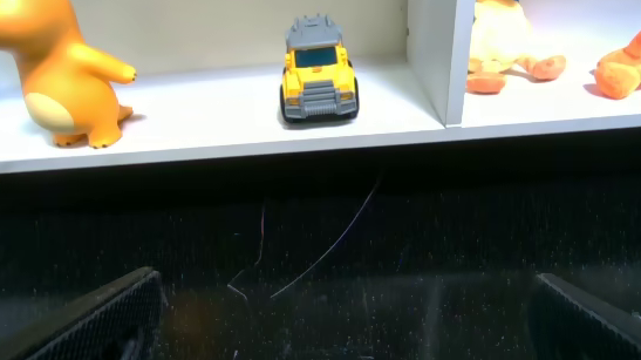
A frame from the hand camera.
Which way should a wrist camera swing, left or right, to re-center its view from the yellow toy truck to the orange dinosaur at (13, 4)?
left

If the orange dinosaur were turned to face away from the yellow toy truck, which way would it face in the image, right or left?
left

